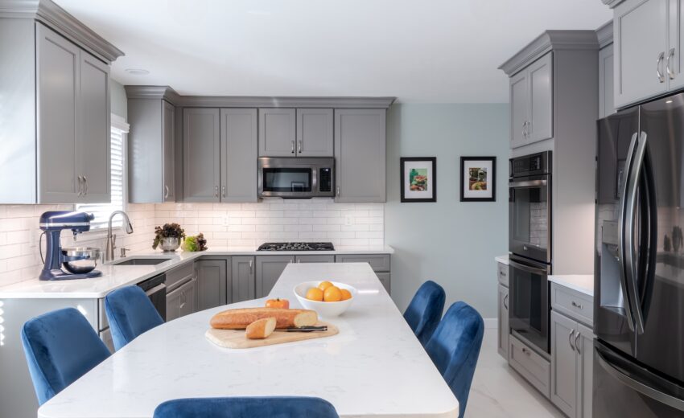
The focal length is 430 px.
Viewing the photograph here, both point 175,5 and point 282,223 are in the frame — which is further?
point 282,223

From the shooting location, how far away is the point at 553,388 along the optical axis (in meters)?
2.82

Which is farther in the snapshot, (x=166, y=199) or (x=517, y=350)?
(x=166, y=199)

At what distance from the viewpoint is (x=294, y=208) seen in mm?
4914

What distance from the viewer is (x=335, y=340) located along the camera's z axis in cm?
150

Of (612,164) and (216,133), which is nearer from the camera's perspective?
(612,164)

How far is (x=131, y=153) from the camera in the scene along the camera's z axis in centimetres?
423

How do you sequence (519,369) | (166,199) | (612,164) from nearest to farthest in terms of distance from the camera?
(612,164), (519,369), (166,199)

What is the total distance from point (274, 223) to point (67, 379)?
3.53 metres

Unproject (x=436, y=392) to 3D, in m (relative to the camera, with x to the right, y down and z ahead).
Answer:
(0.24, 0.47, 1.09)

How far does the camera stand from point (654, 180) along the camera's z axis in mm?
1696

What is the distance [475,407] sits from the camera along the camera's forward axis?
117 inches

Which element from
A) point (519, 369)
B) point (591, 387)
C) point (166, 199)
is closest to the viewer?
point (591, 387)

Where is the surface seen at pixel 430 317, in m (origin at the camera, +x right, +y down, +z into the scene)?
(0.41, 0.51, 2.01)

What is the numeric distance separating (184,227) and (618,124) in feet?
14.0

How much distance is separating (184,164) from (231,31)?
2.14 metres

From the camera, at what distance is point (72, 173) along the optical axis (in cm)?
264

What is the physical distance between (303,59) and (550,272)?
238cm

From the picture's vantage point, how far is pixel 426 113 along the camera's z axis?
4.91m

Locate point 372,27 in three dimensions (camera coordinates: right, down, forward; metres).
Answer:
(0.19, -1.17, 2.75)

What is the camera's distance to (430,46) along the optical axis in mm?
3078

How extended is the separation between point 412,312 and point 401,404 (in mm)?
1215

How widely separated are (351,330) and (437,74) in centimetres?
282
